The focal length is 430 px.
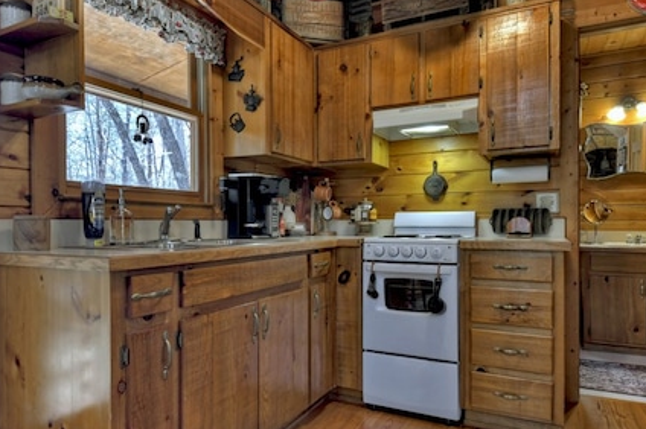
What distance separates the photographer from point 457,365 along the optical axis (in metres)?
2.18

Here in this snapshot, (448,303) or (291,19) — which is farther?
(291,19)

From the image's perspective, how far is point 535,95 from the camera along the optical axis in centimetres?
233

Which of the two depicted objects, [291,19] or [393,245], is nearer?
[393,245]

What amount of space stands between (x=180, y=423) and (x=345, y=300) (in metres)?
1.22

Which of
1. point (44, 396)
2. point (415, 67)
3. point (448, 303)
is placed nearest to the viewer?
point (44, 396)

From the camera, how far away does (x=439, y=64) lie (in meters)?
2.58

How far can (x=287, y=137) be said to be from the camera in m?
2.63

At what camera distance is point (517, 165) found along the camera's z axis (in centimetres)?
257

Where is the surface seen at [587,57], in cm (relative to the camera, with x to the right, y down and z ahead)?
(248, -147, 393)

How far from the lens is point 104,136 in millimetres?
1962

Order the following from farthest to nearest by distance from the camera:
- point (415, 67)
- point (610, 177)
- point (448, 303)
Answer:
point (610, 177), point (415, 67), point (448, 303)

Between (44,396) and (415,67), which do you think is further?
(415,67)

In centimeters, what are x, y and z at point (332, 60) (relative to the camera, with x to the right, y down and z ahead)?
(7, -104, 291)

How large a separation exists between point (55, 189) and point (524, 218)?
7.80ft

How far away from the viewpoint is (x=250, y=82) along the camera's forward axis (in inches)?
97.5

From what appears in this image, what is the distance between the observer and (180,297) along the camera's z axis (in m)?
1.44

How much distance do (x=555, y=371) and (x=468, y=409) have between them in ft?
1.57

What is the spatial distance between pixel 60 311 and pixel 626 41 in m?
4.51

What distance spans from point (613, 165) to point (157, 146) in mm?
3736

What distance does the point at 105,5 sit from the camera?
5.92ft

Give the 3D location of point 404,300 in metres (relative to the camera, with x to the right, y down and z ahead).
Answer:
(0.45, 0.47, 2.33)

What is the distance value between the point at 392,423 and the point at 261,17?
234 centimetres
